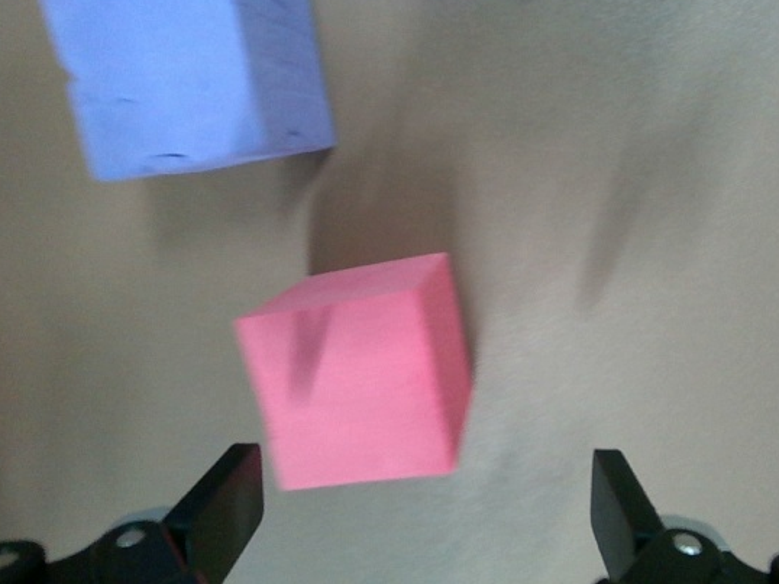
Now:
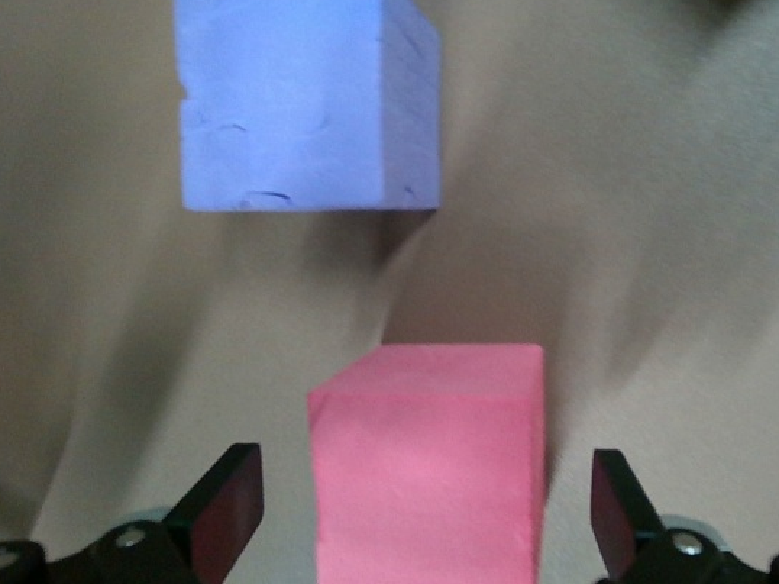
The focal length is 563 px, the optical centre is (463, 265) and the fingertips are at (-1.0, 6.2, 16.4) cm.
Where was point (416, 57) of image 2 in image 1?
[280, 10]
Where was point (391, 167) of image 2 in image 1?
[270, 115]
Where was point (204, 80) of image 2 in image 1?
[85, 61]
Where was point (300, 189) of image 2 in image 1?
[193, 147]
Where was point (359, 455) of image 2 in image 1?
[292, 365]
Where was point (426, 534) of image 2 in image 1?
[357, 416]
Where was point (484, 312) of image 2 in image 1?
[392, 231]
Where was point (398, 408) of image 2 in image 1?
[319, 320]
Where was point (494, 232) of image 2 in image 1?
[388, 159]
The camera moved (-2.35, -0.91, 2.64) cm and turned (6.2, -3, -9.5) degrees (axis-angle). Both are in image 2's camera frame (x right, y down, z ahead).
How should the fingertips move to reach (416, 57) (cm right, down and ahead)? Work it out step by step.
Same point in image 1: (280, 10)
Lens distortion: small
Without the rotation = (280, 10) rotated by (-6.2, 3, 9.5) degrees = (356, 60)
Parallax in x = 356 - 416 = -60 px
Pixels from centre = 356 - 463 = -107 px
Depth = (focal length * move right - pixels from centre * move ahead) / parallax = (563 * (-2.35) - (-107) * 2.64) / (-60) = (-1323.05 - (-282.48)) / (-60) = -1040.57 / (-60) = 17.3 cm
Right of the camera = (x - centre x) * depth / focal length = (416 - 463) * 17.3 / 563 = -1.4 cm
Down from the camera = (y - centre y) * depth / focal length = (57 - 265) * 17.3 / 563 = -6.4 cm
Offset = (right, down, depth) - fingertips = (-1.4, -6.4, 17.3) - (-1.0, 6.2, 16.4) = (-0.4, -12.6, 0.9) cm
Would closing now pinch that exact spot? no
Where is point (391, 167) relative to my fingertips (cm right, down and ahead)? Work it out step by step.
Same point in image 1: (270, 115)
Lens distortion: small
Without the rotation = (270, 115) rotated by (-6.2, 3, 9.5) degrees = (328, 154)
Parallax in x = 328 - 391 = -63 px
Pixels from centre = 328 - 463 = -135 px
Depth = (focal length * move right - pixels from centre * move ahead) / parallax = (563 * (-2.35) - (-135) * 2.64) / (-63) = (-1323.05 - (-356.4)) / (-63) = -966.65 / (-63) = 15.3 cm
Right of the camera = (x - centre x) * depth / focal length = (391 - 463) * 15.3 / 563 = -2.0 cm
Down from the camera = (y - centre y) * depth / focal length = (167 - 265) * 15.3 / 563 = -2.7 cm
Offset = (right, down, depth) - fingertips = (-2.0, -2.7, 15.3) - (-1.0, 6.2, 16.4) = (-1.0, -8.9, -1.1) cm
Would closing now pinch that exact spot? no
